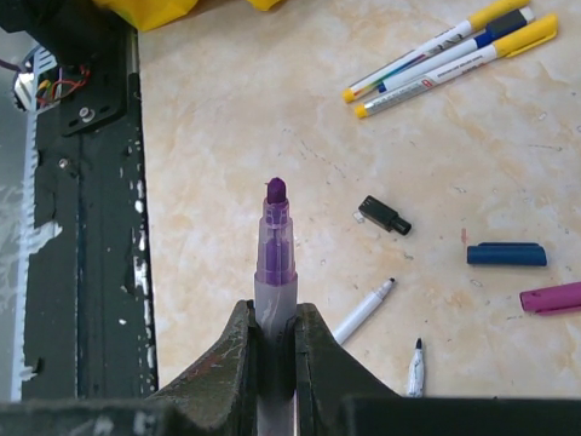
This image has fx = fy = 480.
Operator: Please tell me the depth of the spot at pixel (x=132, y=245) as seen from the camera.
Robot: Maybe 0.378 m.
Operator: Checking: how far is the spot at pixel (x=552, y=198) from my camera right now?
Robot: 0.276 m or so.
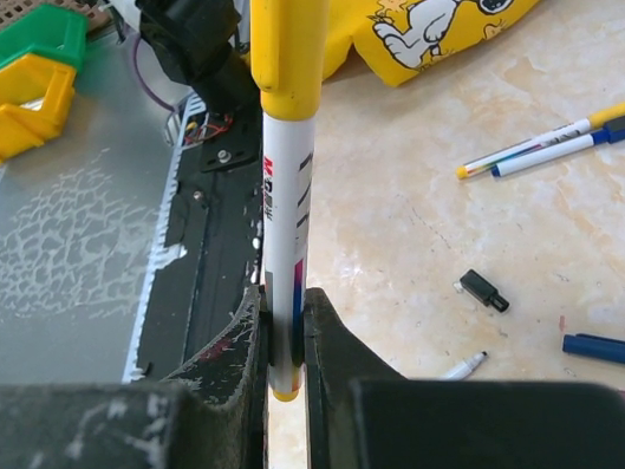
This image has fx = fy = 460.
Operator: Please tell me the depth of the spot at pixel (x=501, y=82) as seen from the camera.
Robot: Maybe 0.401 m.
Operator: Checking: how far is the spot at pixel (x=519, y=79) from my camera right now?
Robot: 0.394 m or so.
